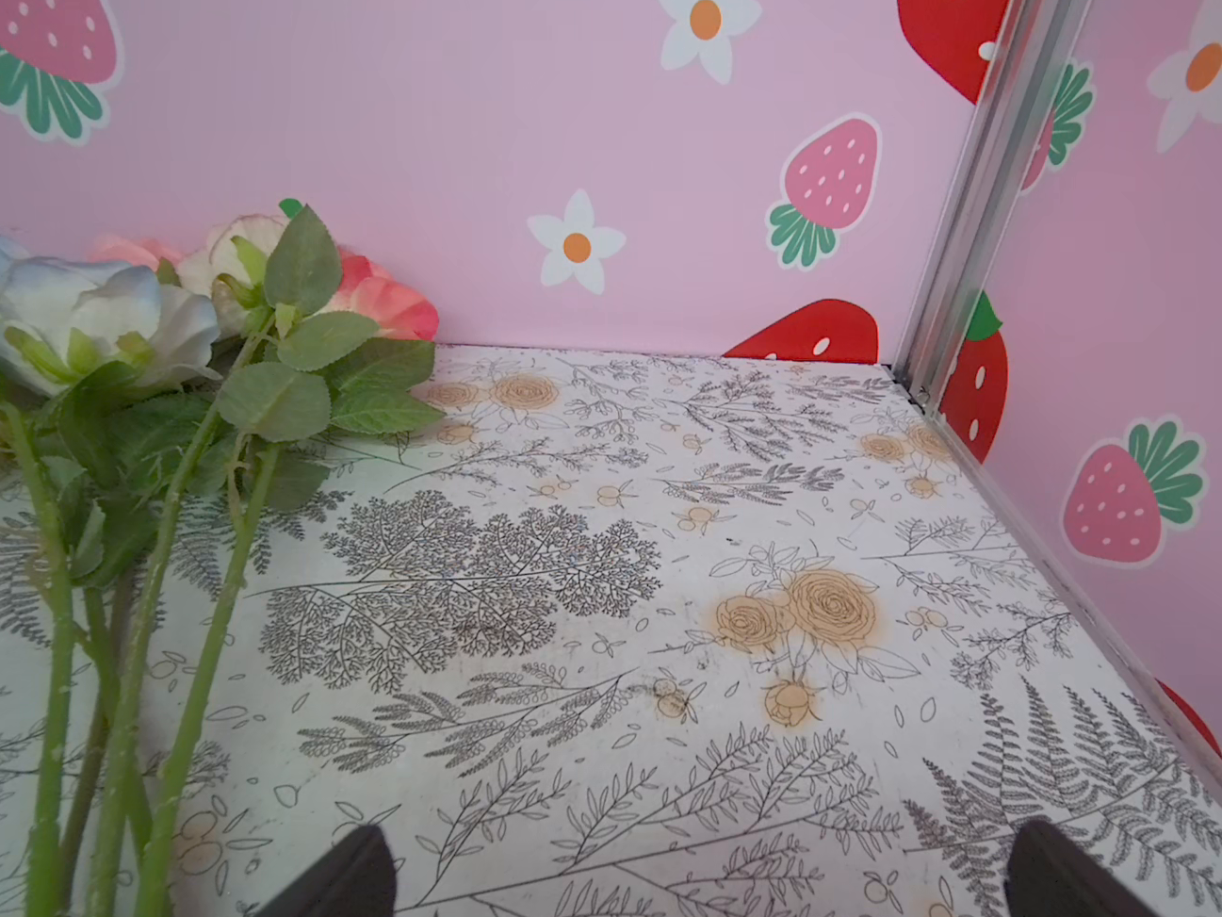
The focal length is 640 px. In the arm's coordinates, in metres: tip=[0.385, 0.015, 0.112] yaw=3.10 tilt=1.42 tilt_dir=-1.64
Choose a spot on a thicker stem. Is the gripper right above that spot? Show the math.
Thicker stem: at (151, 898)
Where the gripper would land: below the picture
Error right in the picture: about -0.121 m
Error up in the picture: about 0.026 m
Picture right, in the arm's axes = (cos(yaw), sin(yaw)) = (cos(3.10), sin(3.10)) = (-0.999, 0.042)
Picture up, in the arm's axes = (-sin(yaw), cos(yaw)) = (-0.042, -0.999)
Move = error right * picture right + error up * picture up = -0.121 * (-0.999, 0.042) + 0.026 * (-0.042, -0.999) = (0.120, -0.031) m
Target = tip + move = (0.385, 0.015) + (0.120, -0.031) = (0.505, -0.016) m
Distance to move = sqrt(0.120^2 + (-0.031)^2) = 0.124 m
Lined up (within 0.02 m)? 0.124 >= 0.02, so no
